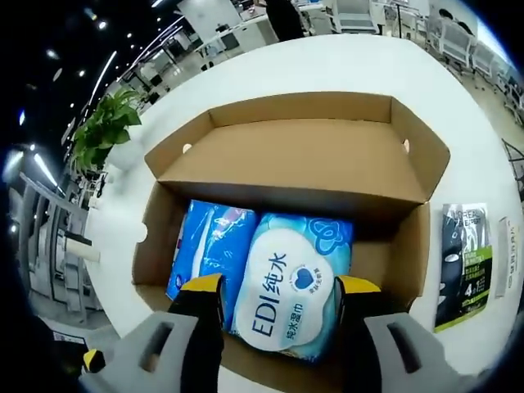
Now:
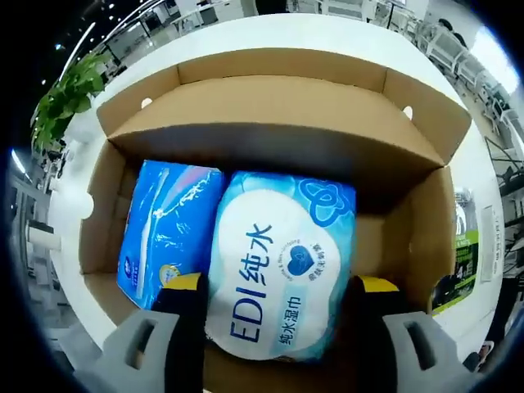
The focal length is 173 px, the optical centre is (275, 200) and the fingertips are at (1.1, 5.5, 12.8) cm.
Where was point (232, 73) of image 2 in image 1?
[258, 118]
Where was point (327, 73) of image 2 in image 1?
[339, 112]
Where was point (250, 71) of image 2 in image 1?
[273, 117]
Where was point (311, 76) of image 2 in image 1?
[326, 117]
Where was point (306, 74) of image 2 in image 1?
[321, 115]
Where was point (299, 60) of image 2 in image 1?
[314, 104]
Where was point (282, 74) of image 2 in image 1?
[302, 118]
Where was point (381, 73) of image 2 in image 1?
[387, 103]
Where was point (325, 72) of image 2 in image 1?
[337, 112]
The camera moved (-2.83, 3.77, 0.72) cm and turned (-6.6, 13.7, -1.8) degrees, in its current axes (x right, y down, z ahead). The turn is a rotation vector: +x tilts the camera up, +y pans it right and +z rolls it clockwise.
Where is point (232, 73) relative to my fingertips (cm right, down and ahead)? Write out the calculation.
Match in image 1: (258, 118)
Lens distortion: too large to triangulate
Depth: about 19.9 cm
Right of the camera: about -6.5 cm
Down from the camera: about -18.9 cm
From the fingertips = (right, down, depth) - fingertips = (-6.5, -18.9, 19.9) - (1.1, 5.5, 12.8) = (-7.6, -24.4, 7.1) cm
Would the fingertips close on that exact spot? no
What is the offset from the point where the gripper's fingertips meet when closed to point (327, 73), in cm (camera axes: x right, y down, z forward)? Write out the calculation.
Match in image 1: (339, 112)
Lens distortion: too large to triangulate
Depth: about 17.8 cm
Right of the camera: about 7.0 cm
Down from the camera: about -17.1 cm
From the fingertips = (right, down, depth) - fingertips = (7.0, -17.1, 17.8) - (1.1, 5.5, 12.8) = (5.9, -22.6, 5.0) cm
Would the fingertips close on that exact spot? no
